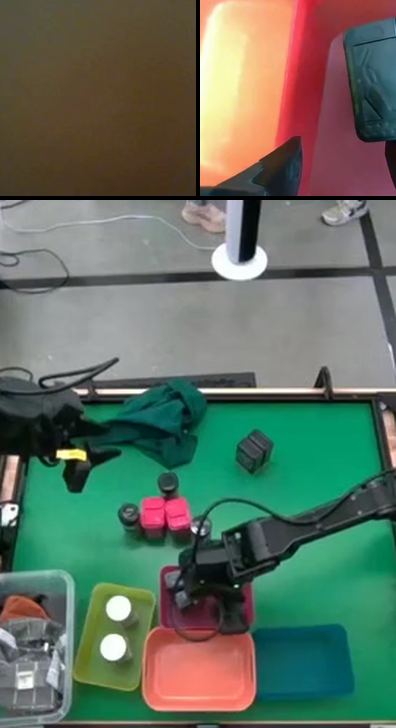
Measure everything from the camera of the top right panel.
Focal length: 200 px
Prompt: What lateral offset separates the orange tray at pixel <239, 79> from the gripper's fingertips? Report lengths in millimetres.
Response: The lateral shift required before the jaws line up with the orange tray at pixel <239, 79> is 102 mm to the left.

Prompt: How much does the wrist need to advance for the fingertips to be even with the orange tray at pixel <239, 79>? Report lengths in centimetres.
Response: The remaining forward travel before the fingers are even with the orange tray at pixel <239, 79> is 11.0 cm.

